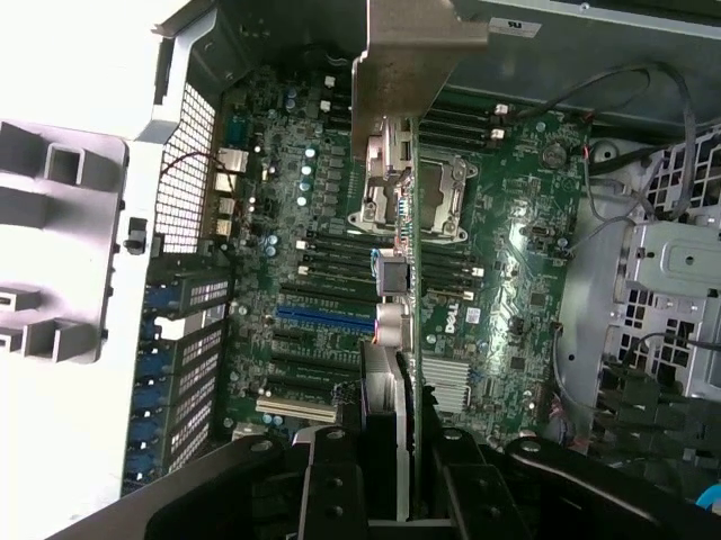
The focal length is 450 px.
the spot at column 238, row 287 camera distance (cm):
38
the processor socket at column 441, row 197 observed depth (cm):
38
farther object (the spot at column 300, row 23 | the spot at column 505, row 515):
spot at column 300, row 23
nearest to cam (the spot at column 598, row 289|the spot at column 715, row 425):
spot at column 715, row 425
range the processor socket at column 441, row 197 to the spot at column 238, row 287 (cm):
19
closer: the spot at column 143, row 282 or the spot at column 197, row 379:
spot at column 143, row 282
